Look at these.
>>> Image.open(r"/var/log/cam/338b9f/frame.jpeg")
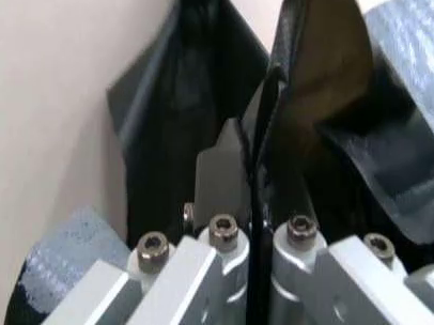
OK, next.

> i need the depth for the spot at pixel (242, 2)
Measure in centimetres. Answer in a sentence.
The depth at the spot at pixel (242, 2) is 48.6 cm.
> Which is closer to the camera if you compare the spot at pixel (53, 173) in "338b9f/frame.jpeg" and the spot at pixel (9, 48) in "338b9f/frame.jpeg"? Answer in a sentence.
When the spot at pixel (53, 173) in "338b9f/frame.jpeg" and the spot at pixel (9, 48) in "338b9f/frame.jpeg" are compared by distance to the camera, the closer is the spot at pixel (9, 48) in "338b9f/frame.jpeg".
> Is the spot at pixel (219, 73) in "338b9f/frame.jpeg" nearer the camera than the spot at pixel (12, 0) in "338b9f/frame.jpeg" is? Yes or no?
No.
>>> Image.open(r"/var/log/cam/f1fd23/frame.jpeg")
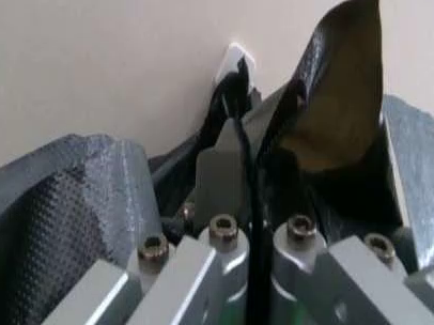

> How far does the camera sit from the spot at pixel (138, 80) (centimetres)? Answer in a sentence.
Along the camera's viewing axis, the spot at pixel (138, 80) is 38.9 cm out.
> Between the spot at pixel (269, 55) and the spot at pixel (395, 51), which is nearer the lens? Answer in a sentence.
Measured from the camera, the closer of the spot at pixel (395, 51) and the spot at pixel (269, 55) is the spot at pixel (269, 55).
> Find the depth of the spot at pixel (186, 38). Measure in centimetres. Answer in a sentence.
From where the picture was taken, the spot at pixel (186, 38) is about 40.7 cm away.
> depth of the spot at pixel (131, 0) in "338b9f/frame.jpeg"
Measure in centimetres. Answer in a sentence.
The spot at pixel (131, 0) in "338b9f/frame.jpeg" sits 38.4 cm from the camera.
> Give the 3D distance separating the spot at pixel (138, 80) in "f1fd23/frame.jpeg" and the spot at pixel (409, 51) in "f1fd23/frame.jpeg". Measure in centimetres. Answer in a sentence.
Taking depth into account, the spot at pixel (138, 80) in "f1fd23/frame.jpeg" and the spot at pixel (409, 51) in "f1fd23/frame.jpeg" are 49.8 cm apart.
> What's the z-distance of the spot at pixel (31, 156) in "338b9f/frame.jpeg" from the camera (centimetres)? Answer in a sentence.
The spot at pixel (31, 156) in "338b9f/frame.jpeg" has a depth from the camera of 35.6 cm.
